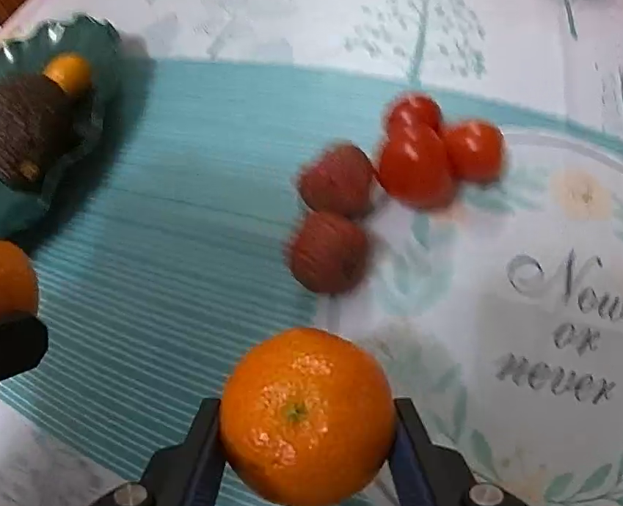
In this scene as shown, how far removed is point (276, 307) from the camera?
7.07 inches

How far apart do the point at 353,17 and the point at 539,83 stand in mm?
122

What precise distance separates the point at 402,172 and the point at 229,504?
0.143 metres

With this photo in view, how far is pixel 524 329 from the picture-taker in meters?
0.161

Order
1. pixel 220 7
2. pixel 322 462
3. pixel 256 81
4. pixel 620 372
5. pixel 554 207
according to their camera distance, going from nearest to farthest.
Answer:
1. pixel 322 462
2. pixel 620 372
3. pixel 554 207
4. pixel 256 81
5. pixel 220 7

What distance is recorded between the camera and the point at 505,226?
18.1cm

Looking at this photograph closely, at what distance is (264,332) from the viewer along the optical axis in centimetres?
17.6

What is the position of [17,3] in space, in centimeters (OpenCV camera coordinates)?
(-78.6, -70.2, 88.5)

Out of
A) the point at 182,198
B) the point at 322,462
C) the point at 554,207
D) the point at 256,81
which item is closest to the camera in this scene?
the point at 322,462

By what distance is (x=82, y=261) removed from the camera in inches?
8.09

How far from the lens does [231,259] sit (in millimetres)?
192

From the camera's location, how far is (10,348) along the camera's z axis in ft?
0.352

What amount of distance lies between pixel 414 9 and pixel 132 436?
0.290 m

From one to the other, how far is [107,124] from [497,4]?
0.267 m

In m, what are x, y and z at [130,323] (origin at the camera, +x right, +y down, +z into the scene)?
(-0.080, 0.030, 0.186)

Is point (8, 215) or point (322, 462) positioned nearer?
point (322, 462)

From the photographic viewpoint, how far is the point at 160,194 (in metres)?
0.215

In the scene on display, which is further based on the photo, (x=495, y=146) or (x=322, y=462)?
(x=495, y=146)

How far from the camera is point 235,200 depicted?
206 mm

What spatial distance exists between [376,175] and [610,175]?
0.404 ft

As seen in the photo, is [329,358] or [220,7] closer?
[329,358]

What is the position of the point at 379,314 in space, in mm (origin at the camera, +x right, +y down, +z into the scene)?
(26, 24, 172)

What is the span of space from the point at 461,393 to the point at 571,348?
0.164 feet
